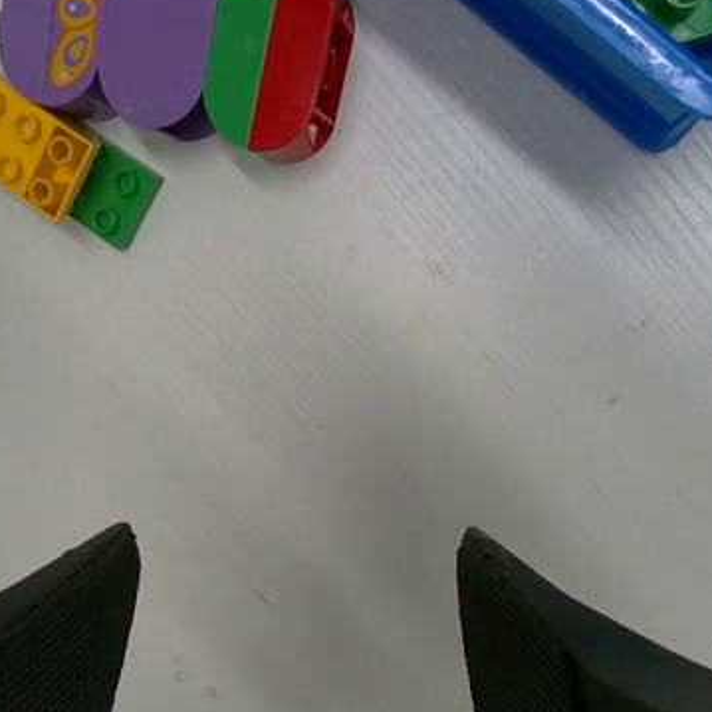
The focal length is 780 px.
Q: Suppose the photo fades out column by column, beginning on the right. Is the yellow brick at (30, 149) gone before the middle of the picture?
A: no
Q: If a vertical line is drawn on the image halfway between the long green plastic brick at (244, 10) and the small green brick at (118, 193), is the long green plastic brick at (244, 10) to its right or left?
A: right
Q: Would a robot be mistaken if it reported that the small green brick at (118, 193) appears left of the long green plastic brick at (244, 10) in the camera image?
A: no
Q: Suppose the image is a map with north at the top. Is the yellow brick at (30, 149) north of the long green plastic brick at (244, 10)?
A: no
